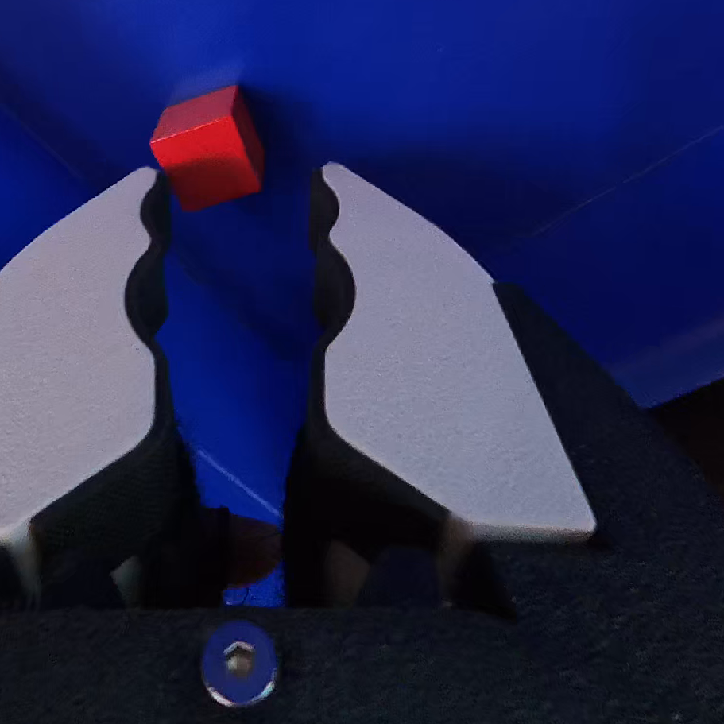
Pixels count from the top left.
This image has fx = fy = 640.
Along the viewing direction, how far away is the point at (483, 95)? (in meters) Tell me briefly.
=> Close to 0.152 m.
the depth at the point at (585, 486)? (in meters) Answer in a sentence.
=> It's 0.077 m away.
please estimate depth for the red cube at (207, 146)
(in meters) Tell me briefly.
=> Approximately 0.132 m.
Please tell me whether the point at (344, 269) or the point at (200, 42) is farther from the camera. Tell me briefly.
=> The point at (200, 42), by depth.
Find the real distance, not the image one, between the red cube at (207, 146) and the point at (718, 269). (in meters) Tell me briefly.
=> Around 0.110 m.
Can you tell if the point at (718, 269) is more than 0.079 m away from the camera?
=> yep
